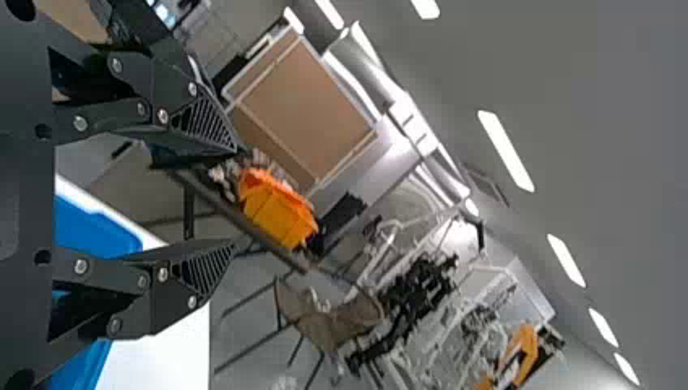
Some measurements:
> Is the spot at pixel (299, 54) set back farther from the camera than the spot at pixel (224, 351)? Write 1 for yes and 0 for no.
1
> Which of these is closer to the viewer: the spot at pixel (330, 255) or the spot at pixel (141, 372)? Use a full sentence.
Weighing the spot at pixel (330, 255) against the spot at pixel (141, 372) for camera distance, the nearer is the spot at pixel (141, 372).
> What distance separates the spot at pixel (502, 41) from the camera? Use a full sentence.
From where the picture was taken, the spot at pixel (502, 41) is about 277 cm away.
